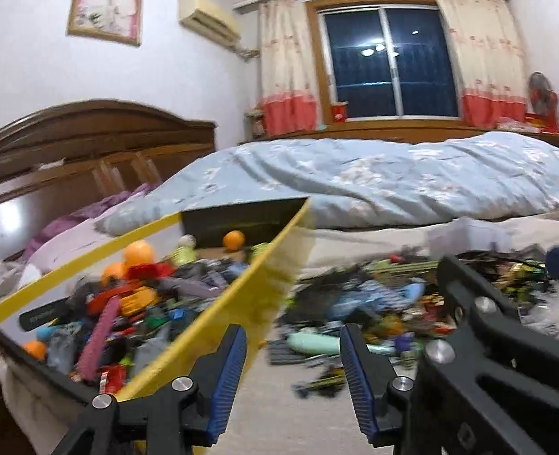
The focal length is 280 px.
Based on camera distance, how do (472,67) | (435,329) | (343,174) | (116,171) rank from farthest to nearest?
(472,67), (116,171), (343,174), (435,329)

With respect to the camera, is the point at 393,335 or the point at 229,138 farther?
the point at 229,138

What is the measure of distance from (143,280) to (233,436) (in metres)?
0.16

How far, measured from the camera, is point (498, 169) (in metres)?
0.58

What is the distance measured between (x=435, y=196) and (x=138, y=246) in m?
0.59

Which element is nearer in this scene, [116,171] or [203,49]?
[116,171]

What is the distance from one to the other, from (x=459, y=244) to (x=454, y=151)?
585 mm

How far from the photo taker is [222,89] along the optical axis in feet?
7.60

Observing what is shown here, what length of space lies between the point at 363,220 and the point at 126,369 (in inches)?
20.72

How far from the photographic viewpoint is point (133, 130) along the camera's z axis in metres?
1.31

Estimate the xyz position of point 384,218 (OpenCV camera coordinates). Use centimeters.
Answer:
(22.6, -2.3, 57.3)

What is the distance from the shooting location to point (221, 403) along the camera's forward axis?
74mm

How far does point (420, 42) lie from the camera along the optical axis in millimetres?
2212

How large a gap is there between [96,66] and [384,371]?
167.7cm

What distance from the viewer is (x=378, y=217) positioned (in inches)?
22.67

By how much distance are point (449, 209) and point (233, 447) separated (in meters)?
0.60

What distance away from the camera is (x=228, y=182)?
0.89m

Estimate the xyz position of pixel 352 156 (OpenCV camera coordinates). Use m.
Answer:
(0.210, -0.211, 0.779)

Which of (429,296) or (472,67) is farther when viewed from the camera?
(472,67)

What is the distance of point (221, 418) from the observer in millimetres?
71

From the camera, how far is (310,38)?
2437mm

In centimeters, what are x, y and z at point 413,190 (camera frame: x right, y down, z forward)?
(31.3, -9.3, 59.6)

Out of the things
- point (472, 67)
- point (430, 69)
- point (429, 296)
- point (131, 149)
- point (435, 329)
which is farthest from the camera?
point (430, 69)
